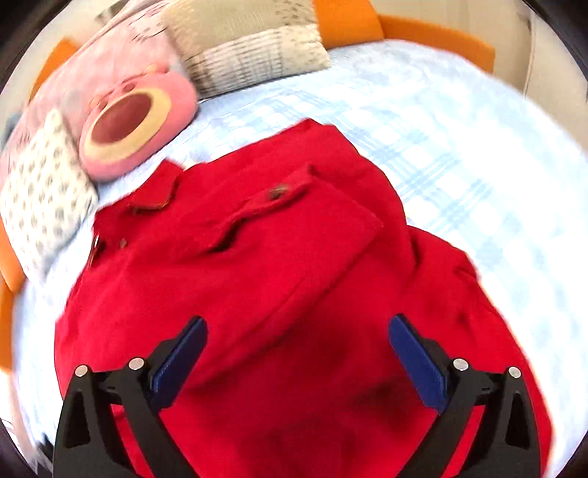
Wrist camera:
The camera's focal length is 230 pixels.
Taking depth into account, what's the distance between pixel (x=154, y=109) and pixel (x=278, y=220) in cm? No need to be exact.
It's about 45 cm.
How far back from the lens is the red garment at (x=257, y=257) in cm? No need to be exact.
Roughly 16 cm from the viewpoint.
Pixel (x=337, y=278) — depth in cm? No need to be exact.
Its depth is about 15 cm.
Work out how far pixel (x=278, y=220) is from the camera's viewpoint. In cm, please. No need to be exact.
16 cm.
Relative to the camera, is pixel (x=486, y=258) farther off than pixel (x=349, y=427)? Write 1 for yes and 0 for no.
1
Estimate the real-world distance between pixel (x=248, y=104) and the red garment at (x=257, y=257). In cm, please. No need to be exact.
Roughly 42 cm in a straight line.
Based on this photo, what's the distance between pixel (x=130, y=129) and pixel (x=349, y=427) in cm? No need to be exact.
Estimated: 59 cm.
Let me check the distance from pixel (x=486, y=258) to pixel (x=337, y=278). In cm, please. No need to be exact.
Just about 14 cm.
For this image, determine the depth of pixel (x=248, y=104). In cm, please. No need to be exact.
Somewhere near 41 cm.
